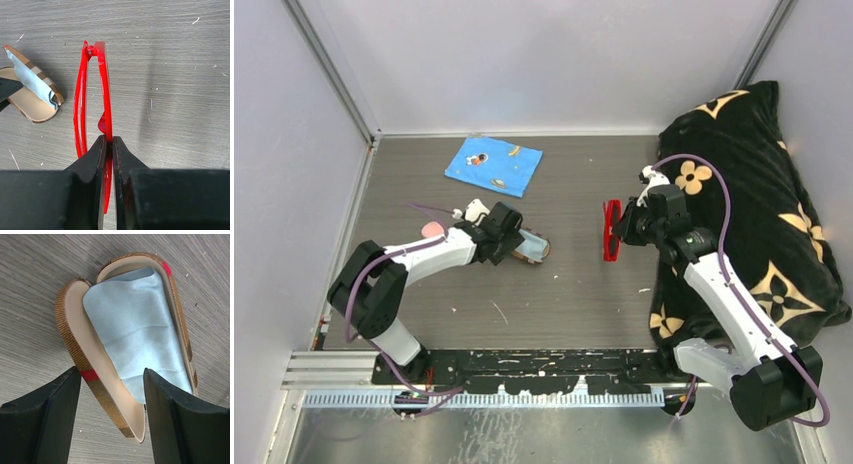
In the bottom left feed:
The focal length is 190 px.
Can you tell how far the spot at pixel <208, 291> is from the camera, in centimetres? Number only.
20.9
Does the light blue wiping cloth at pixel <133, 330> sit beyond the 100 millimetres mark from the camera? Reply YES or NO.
YES
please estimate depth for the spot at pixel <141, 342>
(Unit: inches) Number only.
6.4
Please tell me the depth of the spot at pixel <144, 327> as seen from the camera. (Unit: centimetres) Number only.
15.3
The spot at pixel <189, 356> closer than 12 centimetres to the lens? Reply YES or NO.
NO
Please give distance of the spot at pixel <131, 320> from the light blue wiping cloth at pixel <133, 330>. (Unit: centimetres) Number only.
1.0
